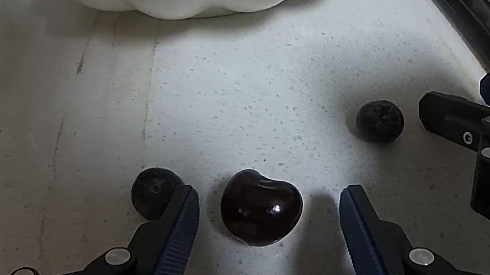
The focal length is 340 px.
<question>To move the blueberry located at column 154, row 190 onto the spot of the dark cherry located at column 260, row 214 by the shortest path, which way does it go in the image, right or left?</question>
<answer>right</answer>
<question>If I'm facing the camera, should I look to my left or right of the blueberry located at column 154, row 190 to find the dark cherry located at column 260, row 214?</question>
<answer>left</answer>
